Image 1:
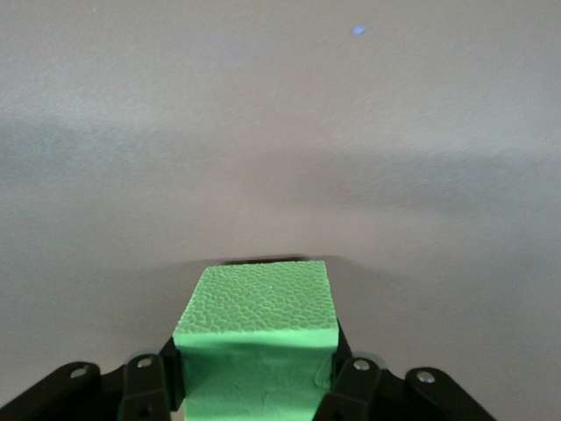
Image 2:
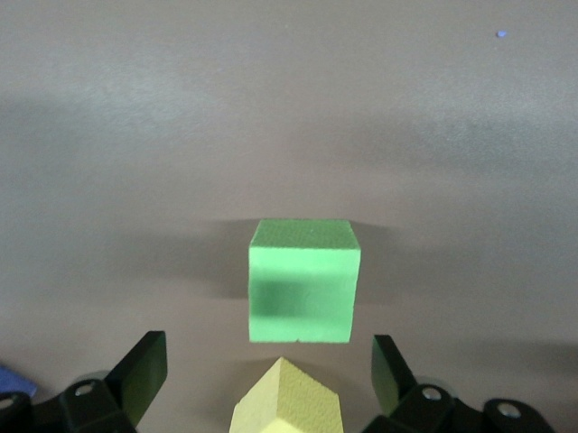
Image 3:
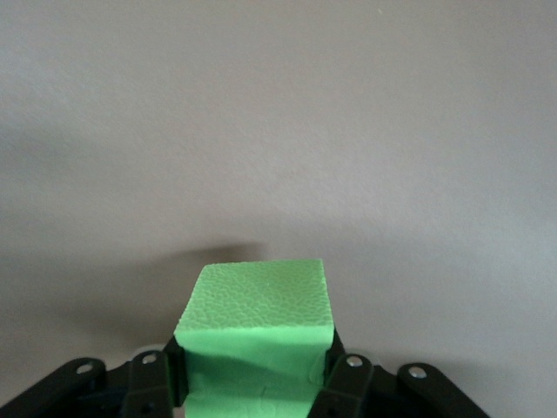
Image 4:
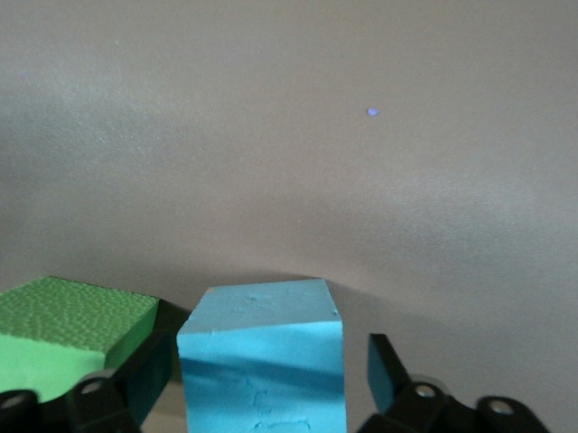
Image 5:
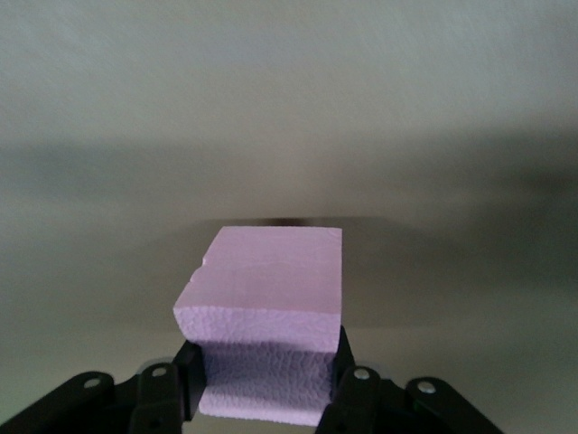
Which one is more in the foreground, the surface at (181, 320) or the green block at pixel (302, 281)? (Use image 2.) Looks like the green block at pixel (302, 281).
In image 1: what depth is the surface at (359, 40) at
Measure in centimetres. It's roughly 17.0cm from the lens.
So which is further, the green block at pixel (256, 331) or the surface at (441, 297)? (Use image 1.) The surface at (441, 297) sits farther back.
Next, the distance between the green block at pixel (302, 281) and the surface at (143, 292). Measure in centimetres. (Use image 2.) Approximately 14.1cm.
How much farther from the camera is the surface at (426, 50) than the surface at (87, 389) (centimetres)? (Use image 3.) My estimate is 13.4cm.
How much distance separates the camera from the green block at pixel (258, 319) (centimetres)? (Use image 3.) 12.2cm from the camera.
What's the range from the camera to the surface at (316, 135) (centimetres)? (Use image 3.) The depth is 21.8cm.
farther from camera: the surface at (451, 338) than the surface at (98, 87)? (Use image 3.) yep
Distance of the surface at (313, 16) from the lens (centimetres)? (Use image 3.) Roughly 20.9cm.
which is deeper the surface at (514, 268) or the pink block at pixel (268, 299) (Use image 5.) The more distant is the surface at (514, 268).
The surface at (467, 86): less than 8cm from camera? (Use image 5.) nope
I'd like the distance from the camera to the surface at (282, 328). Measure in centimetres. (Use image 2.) The surface at (282, 328) sits about 20.1cm away.
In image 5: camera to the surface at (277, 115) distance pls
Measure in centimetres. Somewhere near 18.6cm.
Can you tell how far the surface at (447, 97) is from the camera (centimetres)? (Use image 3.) 24.5cm.
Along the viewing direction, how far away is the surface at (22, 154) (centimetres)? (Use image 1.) 17.6cm from the camera.
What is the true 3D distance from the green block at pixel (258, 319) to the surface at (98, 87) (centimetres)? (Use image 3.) Around 15.0cm.
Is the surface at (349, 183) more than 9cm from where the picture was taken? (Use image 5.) yep
